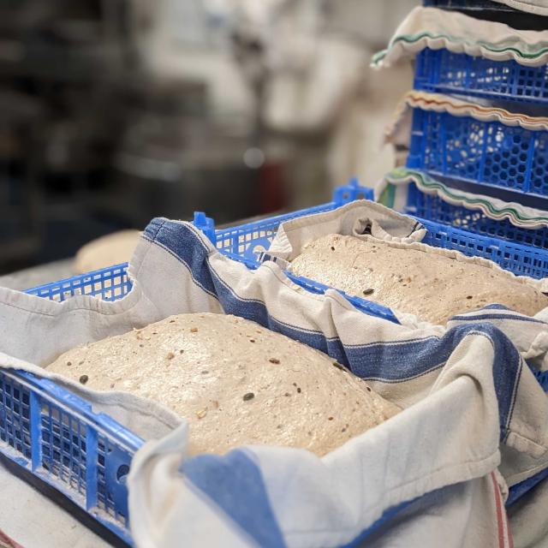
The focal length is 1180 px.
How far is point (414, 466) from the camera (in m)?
0.885
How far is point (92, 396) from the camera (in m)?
0.962
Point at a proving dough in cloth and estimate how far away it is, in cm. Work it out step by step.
Position in the image: (232, 383)
Edges: (62, 354), (394, 413)
Size in the image = sqrt((394 - 62)**2 + (413 - 354)**2) = 337 px
Actual size ~ 29.0 cm
Depth = focal length * actual size / size in the image = 1180 * 29.0 / 337 = 101.5 cm
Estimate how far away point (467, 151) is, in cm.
137.5
